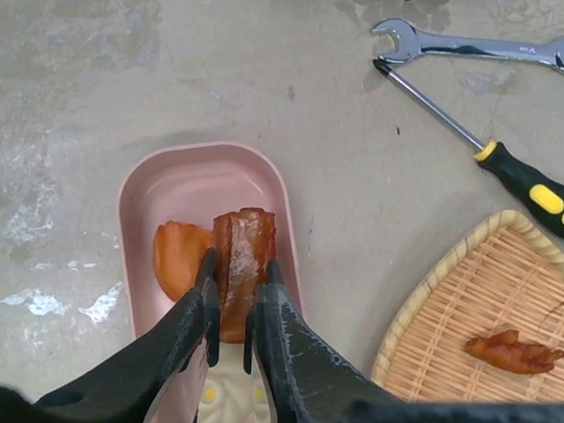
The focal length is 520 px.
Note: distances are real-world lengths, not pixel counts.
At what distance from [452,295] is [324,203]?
103 millimetres

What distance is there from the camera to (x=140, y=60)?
1.157 feet

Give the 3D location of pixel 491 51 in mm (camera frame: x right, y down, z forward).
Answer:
(155, -120, 386)

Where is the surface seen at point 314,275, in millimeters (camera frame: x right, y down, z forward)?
(21, 43, 348)

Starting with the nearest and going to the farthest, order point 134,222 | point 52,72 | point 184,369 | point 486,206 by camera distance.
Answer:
point 184,369 < point 134,222 < point 52,72 < point 486,206

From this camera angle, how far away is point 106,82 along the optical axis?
34.7 centimetres

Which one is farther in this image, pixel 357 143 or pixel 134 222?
pixel 357 143

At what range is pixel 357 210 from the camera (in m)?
0.359

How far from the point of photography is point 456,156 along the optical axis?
0.374 m

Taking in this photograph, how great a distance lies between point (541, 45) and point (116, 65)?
0.314 metres

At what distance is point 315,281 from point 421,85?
163mm

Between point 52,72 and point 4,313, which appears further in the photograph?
point 52,72

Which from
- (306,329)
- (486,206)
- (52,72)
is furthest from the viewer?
(486,206)

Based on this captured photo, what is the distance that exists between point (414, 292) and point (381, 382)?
59mm

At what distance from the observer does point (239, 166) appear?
1.098 ft

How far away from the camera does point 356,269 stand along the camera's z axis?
0.353 meters

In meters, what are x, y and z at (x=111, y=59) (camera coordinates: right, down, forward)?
(-0.118, -0.105, 0.350)

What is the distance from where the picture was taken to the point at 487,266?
33.9cm

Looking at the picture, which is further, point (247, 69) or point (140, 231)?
point (247, 69)

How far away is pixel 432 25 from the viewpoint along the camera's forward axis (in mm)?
386

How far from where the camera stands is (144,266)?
1.053 feet

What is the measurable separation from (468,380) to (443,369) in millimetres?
20

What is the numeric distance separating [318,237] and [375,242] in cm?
4.0
